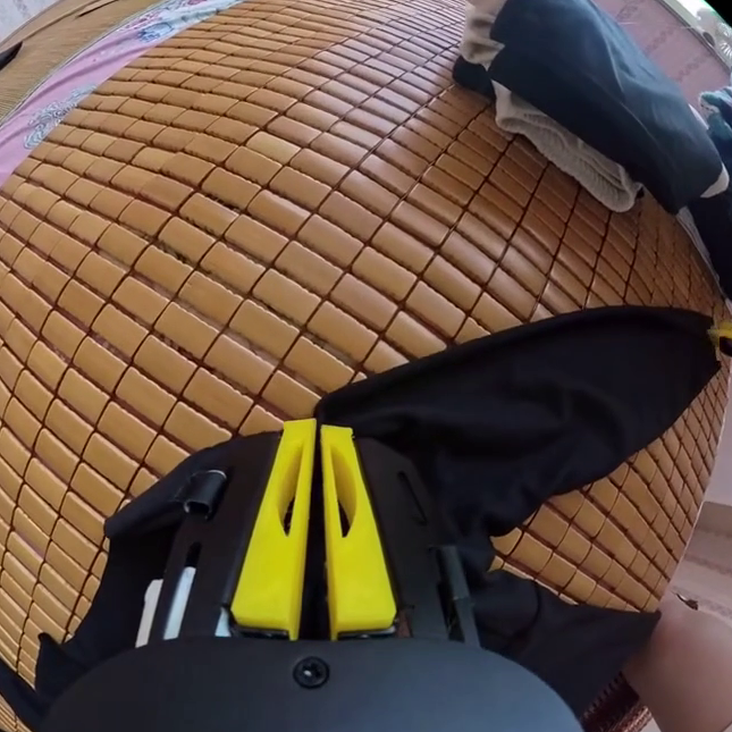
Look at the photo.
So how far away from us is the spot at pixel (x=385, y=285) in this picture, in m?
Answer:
Around 0.242 m
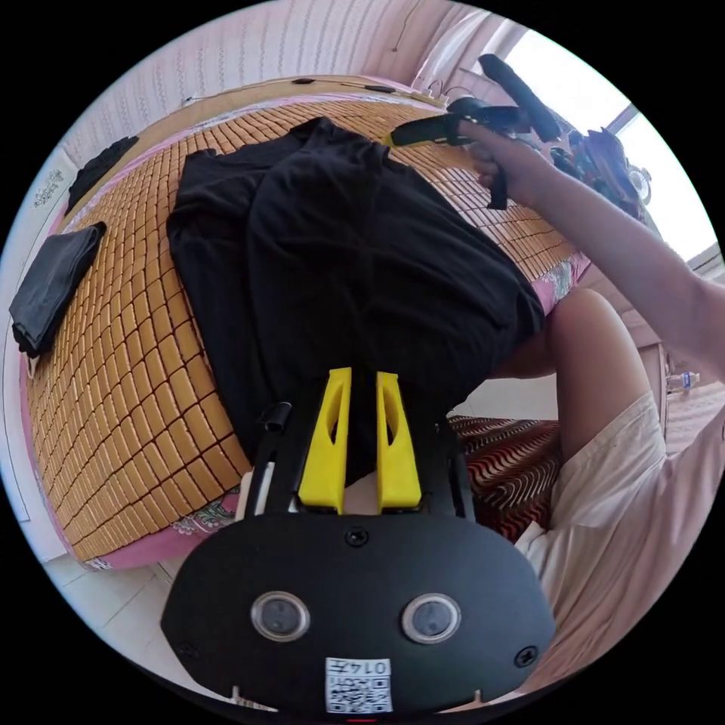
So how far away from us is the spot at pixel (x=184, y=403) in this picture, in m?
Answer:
Around 0.176 m
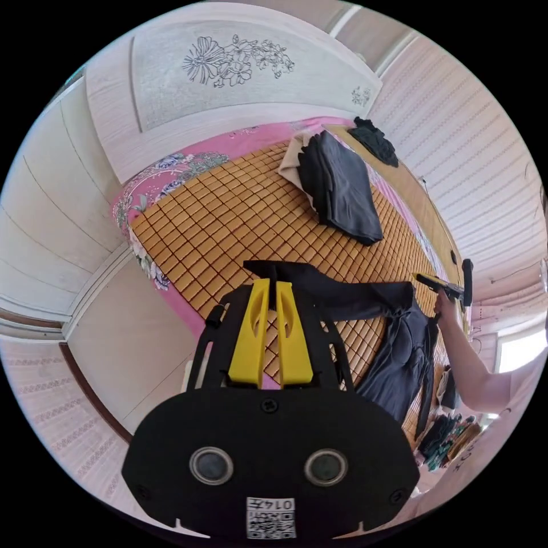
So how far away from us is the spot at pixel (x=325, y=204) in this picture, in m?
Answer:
Around 0.405 m
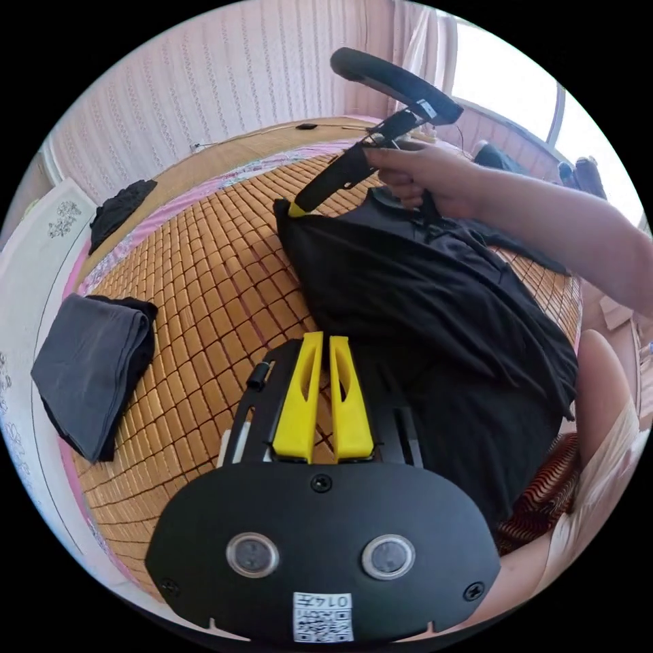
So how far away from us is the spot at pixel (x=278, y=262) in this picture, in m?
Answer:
Around 0.298 m
